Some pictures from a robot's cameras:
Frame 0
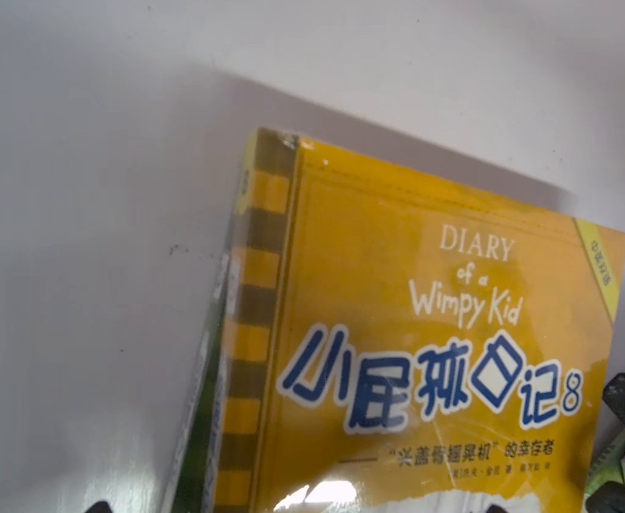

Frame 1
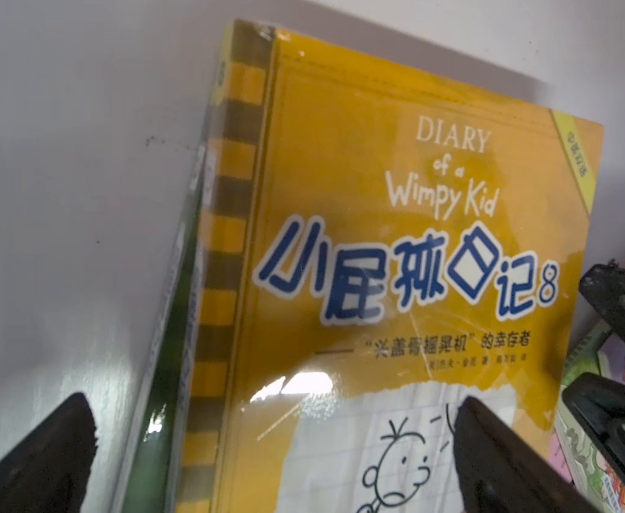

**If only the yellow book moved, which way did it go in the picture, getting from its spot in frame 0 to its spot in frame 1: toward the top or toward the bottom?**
toward the top

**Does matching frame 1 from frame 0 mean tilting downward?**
yes

